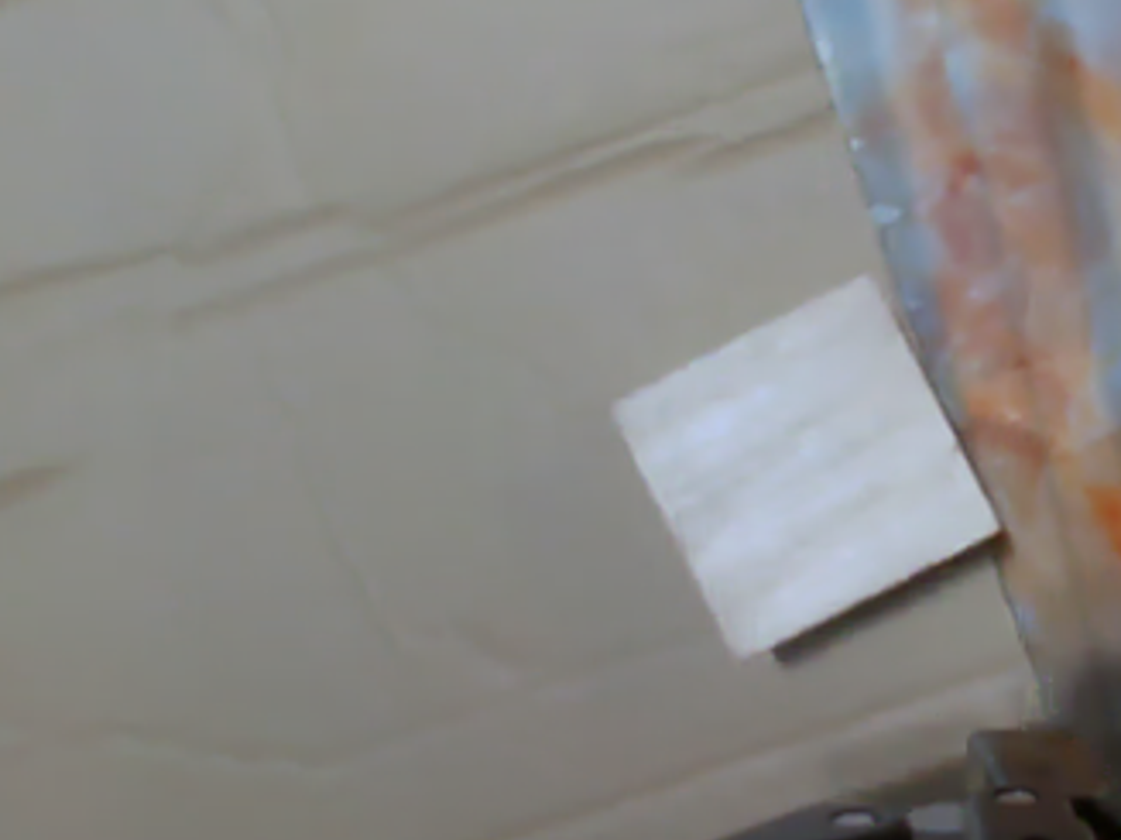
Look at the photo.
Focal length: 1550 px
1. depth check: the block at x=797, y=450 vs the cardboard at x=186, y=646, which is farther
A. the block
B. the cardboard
B
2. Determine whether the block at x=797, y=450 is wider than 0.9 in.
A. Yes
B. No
A
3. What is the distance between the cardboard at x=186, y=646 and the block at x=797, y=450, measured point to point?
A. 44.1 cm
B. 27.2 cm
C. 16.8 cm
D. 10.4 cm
C
